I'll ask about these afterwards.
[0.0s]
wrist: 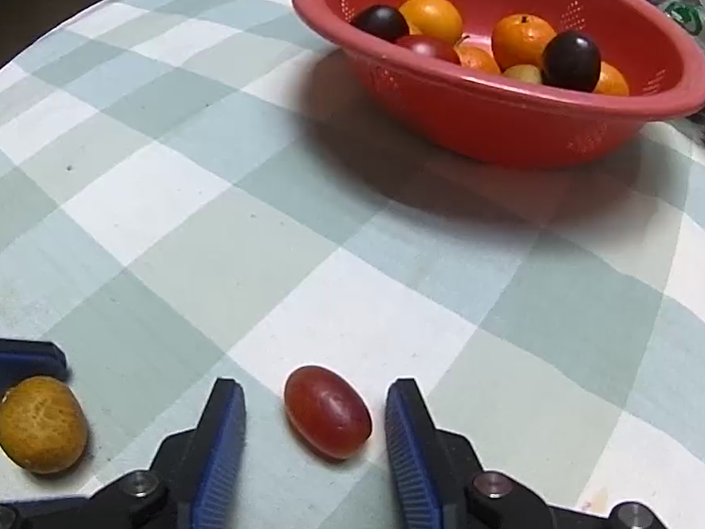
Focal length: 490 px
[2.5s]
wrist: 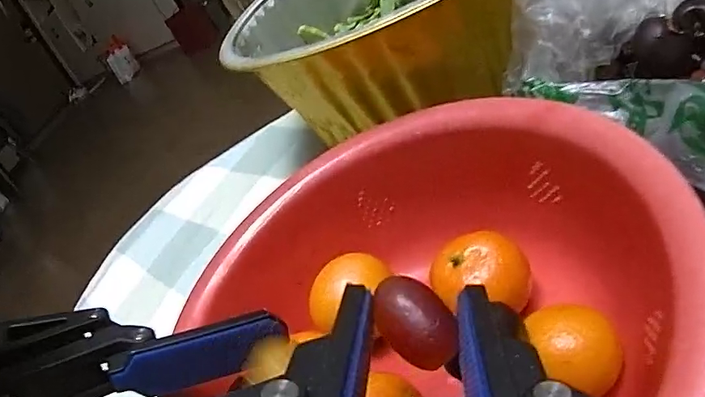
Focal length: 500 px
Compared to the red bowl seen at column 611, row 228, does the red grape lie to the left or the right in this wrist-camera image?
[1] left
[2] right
1
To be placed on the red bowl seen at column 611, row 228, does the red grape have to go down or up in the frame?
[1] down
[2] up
2
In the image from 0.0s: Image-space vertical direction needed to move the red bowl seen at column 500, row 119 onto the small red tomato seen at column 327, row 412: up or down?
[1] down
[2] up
1
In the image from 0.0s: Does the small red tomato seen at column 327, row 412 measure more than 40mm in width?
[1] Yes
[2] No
2
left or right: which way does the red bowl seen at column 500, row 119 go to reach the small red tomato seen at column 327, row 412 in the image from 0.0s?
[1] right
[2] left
2
